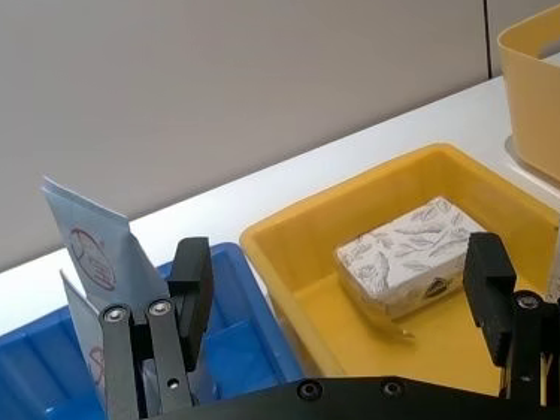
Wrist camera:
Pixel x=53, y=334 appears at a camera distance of 40 cm.
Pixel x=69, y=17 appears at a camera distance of 47 cm.
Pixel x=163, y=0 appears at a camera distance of 50 cm.
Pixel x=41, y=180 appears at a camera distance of 53 cm.
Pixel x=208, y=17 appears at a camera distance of 52 cm.
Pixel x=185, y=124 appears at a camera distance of 56 cm.
